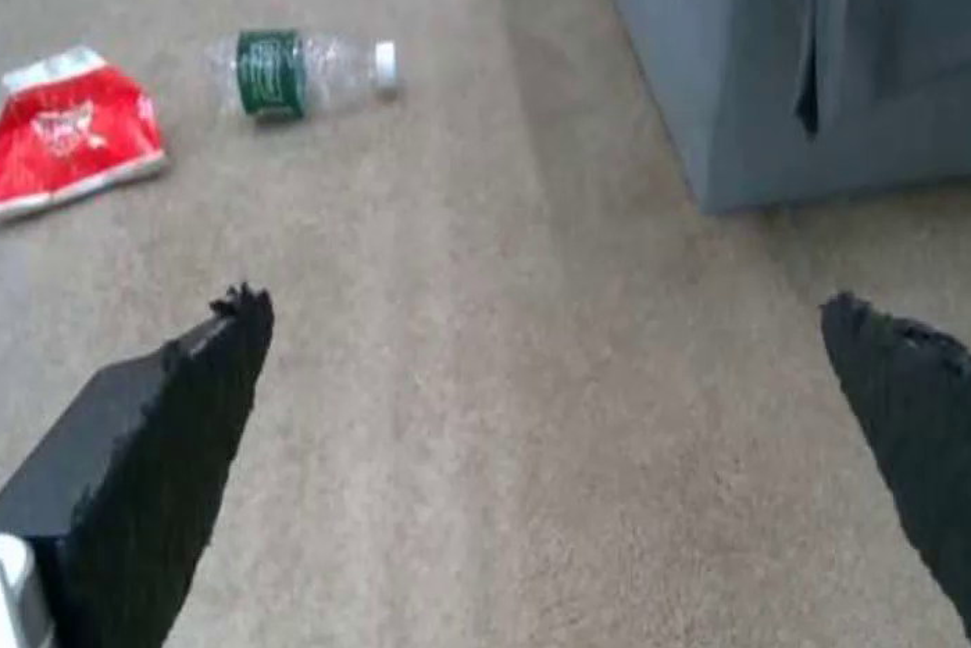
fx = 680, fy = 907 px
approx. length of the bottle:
17 centimetres
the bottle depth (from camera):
63 centimetres
